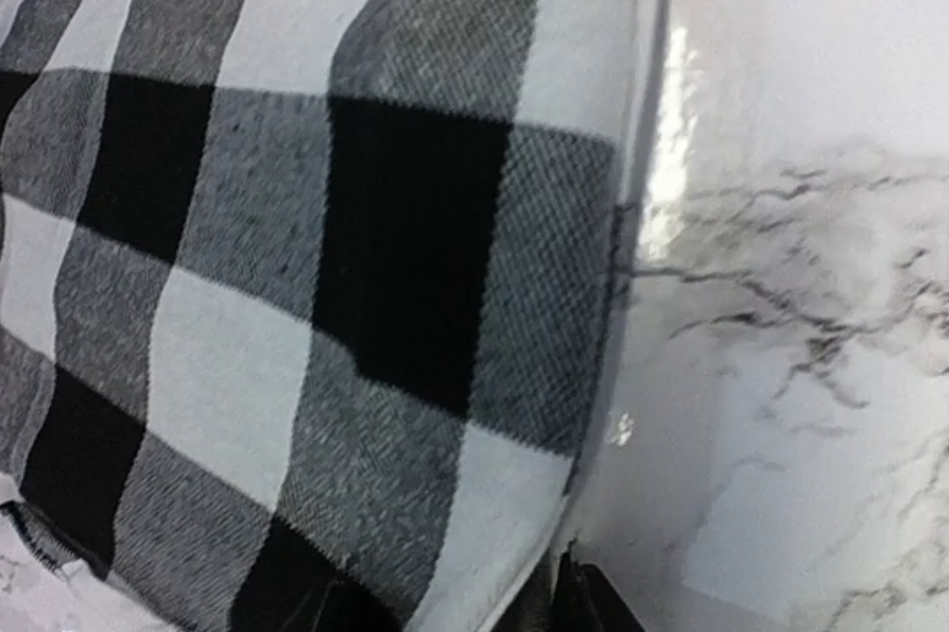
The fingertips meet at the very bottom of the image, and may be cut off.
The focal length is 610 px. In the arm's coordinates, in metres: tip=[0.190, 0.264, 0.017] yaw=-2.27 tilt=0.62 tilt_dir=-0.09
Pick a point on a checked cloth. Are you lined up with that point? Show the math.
Checked cloth: at (265, 150)
Spot straight below the gripper: (450, 608)
Error right in the picture ≈ -0.037 m
Error up in the picture ≈ 0.081 m
Picture right, in the arm's axes = (cos(yaw), sin(yaw)) = (cos(-2.27), sin(-2.27)) = (-0.644, -0.765)
Picture up, in the arm's axes = (-sin(yaw), cos(yaw)) = (0.765, -0.644)
Move = error right × picture right + error up × picture up = -0.037 × (-0.644, -0.765) + 0.081 × (0.765, -0.644) = (0.086, -0.024) m
Goal = tip + move = (0.190, 0.264) + (0.086, -0.024) = (0.276, 0.240) m
Distance to move = √(0.086² + (-0.024)²) = 0.089 m
Lined up (within 0.02 m)? 0.089 ≥ 0.02, so no
